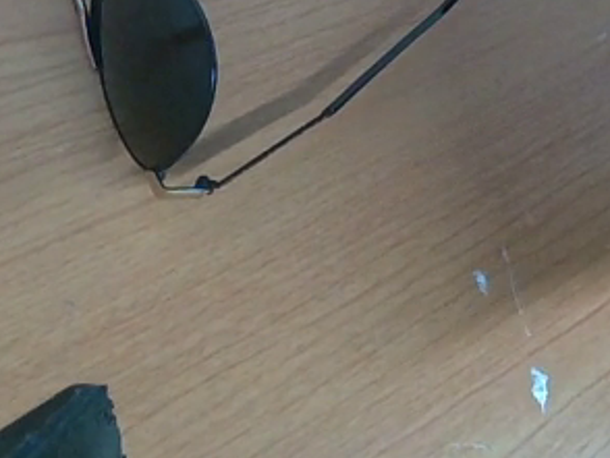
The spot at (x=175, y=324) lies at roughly 9.2 inches from the camera.
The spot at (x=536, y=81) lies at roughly 11.2 inches from the camera.
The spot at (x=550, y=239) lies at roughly 10.7 inches from the camera.
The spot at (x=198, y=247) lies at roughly 9.4 inches from the camera.
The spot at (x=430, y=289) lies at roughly 10.1 inches from the camera.
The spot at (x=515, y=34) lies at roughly 11.3 inches from the camera.
